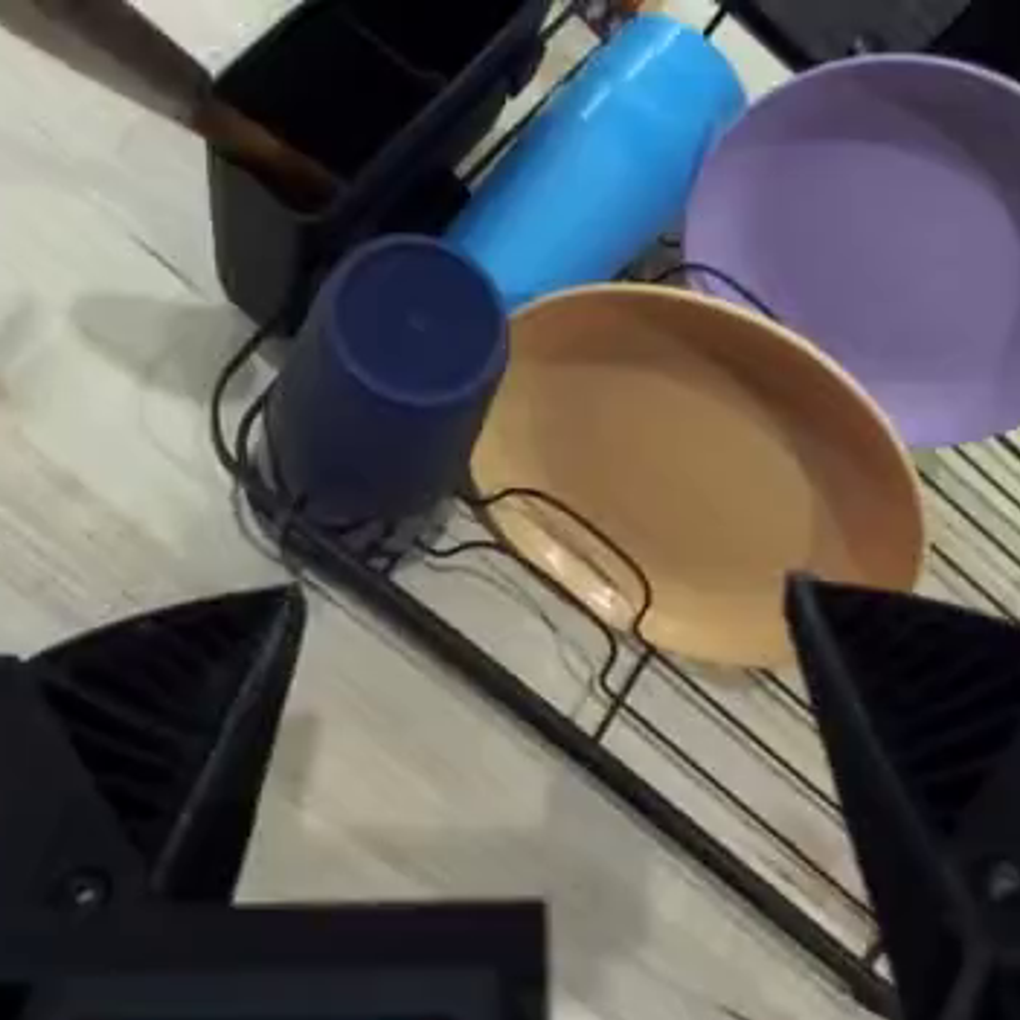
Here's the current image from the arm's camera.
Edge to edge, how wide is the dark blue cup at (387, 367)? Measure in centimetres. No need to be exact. Roughly 6 cm
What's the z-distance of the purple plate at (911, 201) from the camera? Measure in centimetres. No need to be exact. Roughly 43 cm
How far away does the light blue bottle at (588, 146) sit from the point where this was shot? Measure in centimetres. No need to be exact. Roughly 41 cm
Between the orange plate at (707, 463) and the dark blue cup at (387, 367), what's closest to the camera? The dark blue cup
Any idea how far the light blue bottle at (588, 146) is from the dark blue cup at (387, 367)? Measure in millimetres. Roughly 176 mm
